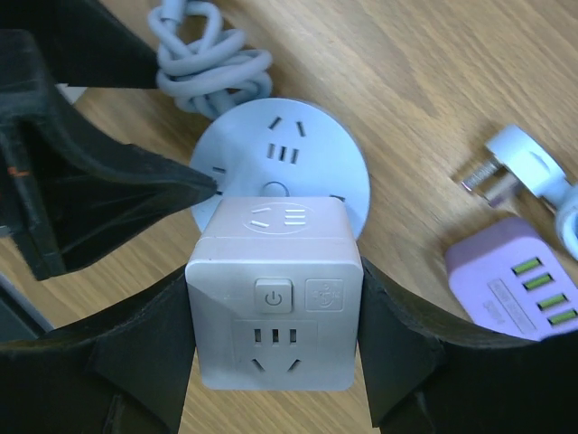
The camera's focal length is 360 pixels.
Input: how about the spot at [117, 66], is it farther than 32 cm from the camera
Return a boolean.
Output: False
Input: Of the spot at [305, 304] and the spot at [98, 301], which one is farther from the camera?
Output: The spot at [98, 301].
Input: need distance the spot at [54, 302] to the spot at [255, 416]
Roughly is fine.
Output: About 18 cm.
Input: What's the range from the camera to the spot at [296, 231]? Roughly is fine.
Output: About 13 cm.
